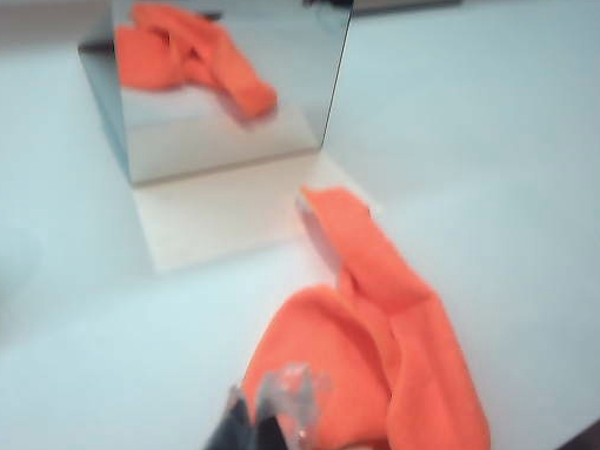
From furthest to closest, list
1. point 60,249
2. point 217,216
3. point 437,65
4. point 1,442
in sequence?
point 437,65 → point 217,216 → point 60,249 → point 1,442

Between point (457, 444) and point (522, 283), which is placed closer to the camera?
point (457, 444)

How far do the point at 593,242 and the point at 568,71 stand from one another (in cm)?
33.4

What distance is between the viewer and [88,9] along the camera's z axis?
24.30 inches

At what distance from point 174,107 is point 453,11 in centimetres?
54.9

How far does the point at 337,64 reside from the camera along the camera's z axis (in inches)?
18.88

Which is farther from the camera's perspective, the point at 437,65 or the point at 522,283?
the point at 437,65

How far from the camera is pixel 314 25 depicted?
0.44 metres

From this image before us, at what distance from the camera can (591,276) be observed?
50.7cm

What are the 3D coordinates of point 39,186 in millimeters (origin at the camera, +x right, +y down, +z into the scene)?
(-218, -33, 449)

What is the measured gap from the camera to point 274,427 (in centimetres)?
8.8

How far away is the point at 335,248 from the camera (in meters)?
0.43

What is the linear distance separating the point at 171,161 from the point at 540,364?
1.161 feet

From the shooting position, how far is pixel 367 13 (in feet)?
2.45

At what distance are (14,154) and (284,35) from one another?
25.4 cm

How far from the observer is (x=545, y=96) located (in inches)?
27.51

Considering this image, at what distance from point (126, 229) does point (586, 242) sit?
440mm

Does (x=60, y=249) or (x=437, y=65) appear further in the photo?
(x=437, y=65)

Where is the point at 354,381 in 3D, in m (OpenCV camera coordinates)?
(0.037, 0.106, 0.366)

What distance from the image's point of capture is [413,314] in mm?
409

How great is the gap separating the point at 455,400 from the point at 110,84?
1.397 ft

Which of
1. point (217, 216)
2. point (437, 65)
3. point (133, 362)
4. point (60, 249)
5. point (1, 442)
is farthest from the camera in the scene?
point (437, 65)

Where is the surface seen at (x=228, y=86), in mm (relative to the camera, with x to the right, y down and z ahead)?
(-59, -115, 438)
